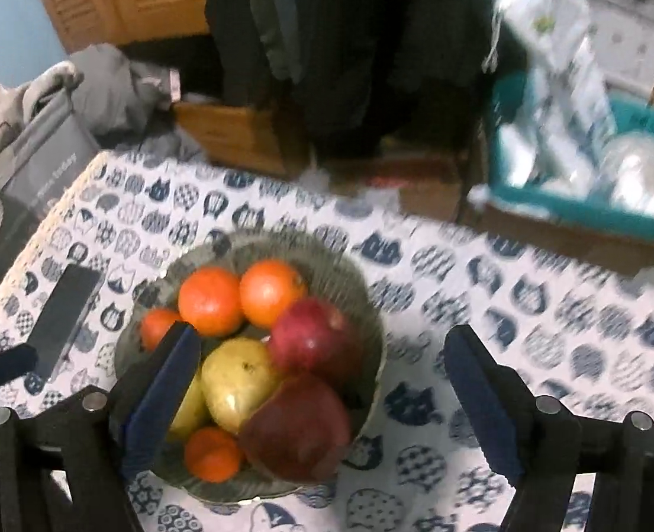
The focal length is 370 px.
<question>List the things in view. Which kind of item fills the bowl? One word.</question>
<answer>Fruit</answer>
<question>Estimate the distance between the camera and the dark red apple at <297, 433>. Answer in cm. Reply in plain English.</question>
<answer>Roughly 18.8 centimeters.</answer>
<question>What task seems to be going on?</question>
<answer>Handling fruit in a bowl</answer>
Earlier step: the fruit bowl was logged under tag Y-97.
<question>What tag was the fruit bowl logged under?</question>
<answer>Tag Y-97</answer>
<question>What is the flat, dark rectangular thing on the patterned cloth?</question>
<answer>It looks like a smartphone.</answer>
